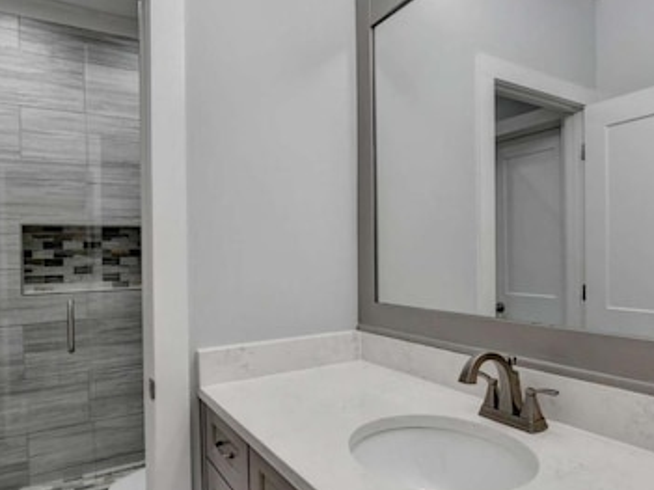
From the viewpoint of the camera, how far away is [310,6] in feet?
5.18

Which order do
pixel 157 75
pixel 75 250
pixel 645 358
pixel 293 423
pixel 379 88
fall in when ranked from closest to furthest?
pixel 645 358
pixel 293 423
pixel 157 75
pixel 379 88
pixel 75 250

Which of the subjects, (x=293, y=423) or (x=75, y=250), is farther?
(x=75, y=250)

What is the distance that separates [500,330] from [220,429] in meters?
0.75

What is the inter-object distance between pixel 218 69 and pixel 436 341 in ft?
3.27

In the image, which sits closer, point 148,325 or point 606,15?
point 606,15

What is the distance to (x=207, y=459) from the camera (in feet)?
4.37

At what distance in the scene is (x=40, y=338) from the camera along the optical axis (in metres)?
2.62

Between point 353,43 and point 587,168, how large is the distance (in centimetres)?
97

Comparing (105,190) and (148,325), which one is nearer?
(148,325)

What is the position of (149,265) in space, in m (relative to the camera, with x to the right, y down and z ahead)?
(-0.46, 0.06, 1.34)

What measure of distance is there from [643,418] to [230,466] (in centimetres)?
91

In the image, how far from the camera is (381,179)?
62.2 inches

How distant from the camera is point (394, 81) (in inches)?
60.7

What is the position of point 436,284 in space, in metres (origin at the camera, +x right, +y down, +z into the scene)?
(0.34, 0.12, 1.39)

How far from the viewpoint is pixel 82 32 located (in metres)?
2.72

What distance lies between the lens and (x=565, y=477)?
2.41ft

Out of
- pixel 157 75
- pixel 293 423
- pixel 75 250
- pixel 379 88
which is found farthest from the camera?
pixel 75 250

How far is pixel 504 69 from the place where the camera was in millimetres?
1193

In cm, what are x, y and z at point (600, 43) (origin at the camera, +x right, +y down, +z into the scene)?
(58, -42, 96)

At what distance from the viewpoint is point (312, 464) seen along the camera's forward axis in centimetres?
82

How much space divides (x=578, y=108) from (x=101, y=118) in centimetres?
249

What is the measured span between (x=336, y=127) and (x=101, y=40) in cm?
181
